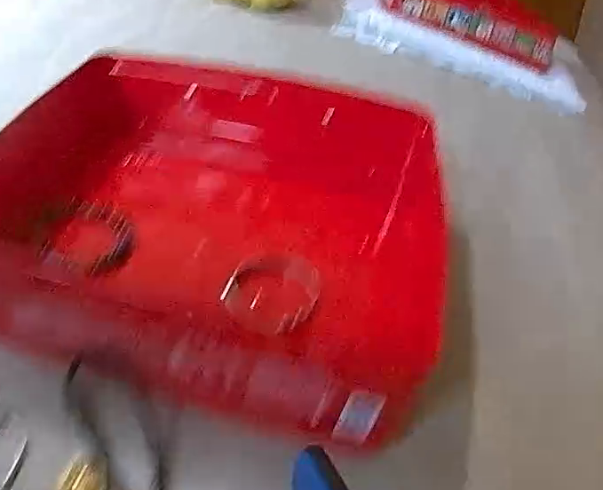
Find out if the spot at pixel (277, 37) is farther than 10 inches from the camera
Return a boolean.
true
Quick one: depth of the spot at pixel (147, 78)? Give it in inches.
15.0 inches
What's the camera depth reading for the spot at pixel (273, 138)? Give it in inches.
15.5 inches
